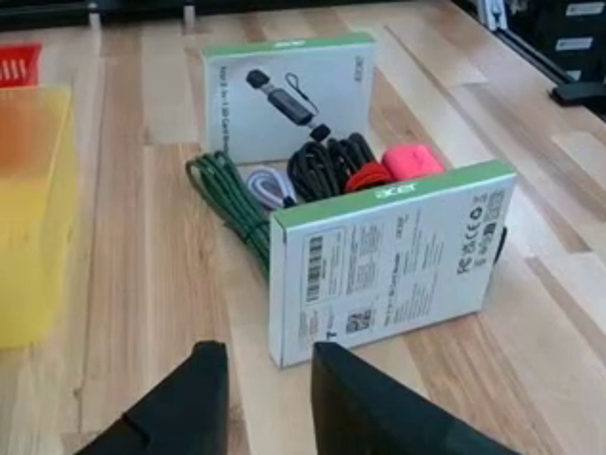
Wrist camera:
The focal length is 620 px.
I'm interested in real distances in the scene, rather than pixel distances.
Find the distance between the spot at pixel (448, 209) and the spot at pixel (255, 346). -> Around 11.6 centimetres
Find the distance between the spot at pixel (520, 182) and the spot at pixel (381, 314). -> Around 19.4 centimetres
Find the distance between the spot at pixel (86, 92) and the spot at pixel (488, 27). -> Around 42.9 centimetres
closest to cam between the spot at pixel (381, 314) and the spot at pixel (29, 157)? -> The spot at pixel (381, 314)
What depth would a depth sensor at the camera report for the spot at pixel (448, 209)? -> Around 29.3 centimetres
